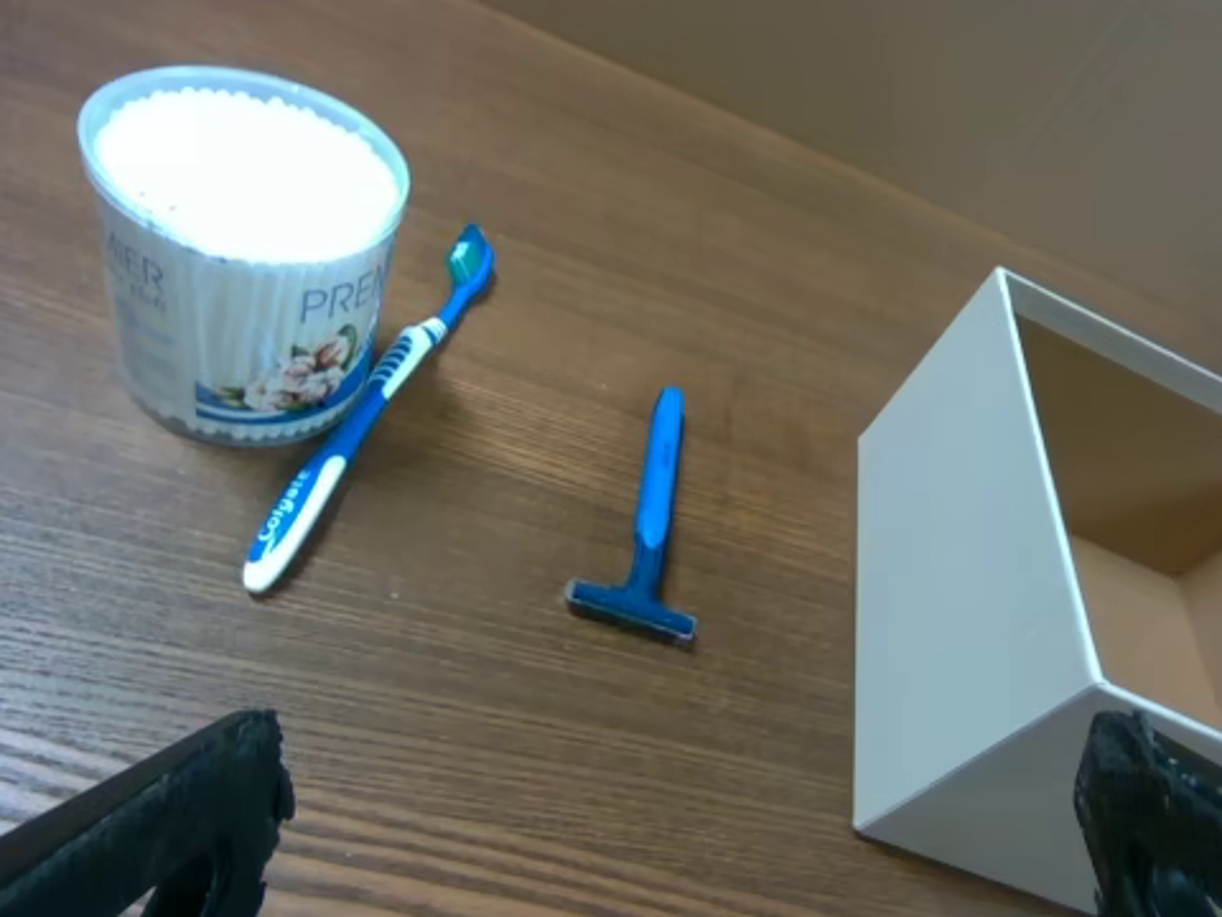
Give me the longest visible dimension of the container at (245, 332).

About 109 millimeters

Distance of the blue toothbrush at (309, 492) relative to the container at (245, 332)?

About 50 millimeters

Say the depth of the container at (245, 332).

About 222 millimeters

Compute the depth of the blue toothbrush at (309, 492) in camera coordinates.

About 245 millimeters

